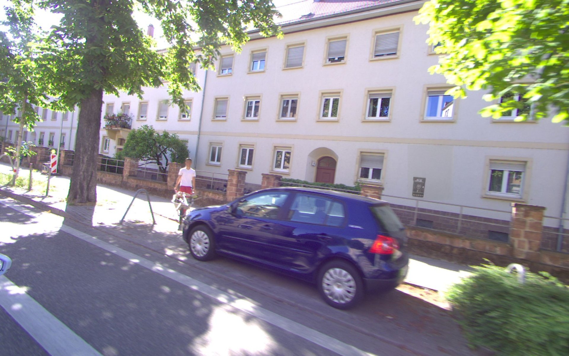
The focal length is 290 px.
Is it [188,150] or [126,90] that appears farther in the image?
[188,150]

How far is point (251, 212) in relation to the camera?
191 inches

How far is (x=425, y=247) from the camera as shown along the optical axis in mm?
7607

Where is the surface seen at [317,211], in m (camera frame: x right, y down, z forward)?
(0.54, 0.42, 4.92)

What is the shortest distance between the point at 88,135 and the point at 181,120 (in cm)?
1416

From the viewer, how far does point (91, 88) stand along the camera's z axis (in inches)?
328

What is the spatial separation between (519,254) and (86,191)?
11.4m

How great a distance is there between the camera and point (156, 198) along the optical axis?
12740mm

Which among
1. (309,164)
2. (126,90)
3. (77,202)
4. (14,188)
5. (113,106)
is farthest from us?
(113,106)

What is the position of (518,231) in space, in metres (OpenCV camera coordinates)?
(5.35, 1.01, 6.72)

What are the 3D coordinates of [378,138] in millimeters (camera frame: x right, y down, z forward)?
(4569, -2275, 14421)

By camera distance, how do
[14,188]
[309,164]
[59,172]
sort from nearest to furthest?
1. [14,188]
2. [309,164]
3. [59,172]

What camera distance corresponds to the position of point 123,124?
25.1m

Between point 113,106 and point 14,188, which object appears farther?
point 113,106

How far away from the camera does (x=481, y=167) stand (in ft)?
40.0

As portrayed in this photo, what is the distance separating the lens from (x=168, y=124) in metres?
22.9

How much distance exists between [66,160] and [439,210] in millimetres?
21789

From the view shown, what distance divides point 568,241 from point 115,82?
16.1 meters

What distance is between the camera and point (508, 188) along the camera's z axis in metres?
12.0

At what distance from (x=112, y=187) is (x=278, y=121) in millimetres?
9688

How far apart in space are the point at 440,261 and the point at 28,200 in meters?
11.5

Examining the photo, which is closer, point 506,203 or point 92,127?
point 92,127

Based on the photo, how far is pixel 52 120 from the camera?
111 feet
